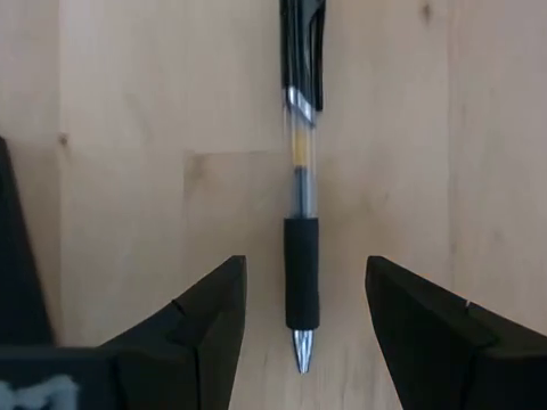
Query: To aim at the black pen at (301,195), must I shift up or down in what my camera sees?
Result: Up.
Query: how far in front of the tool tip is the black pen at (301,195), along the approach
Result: 0.025 m.
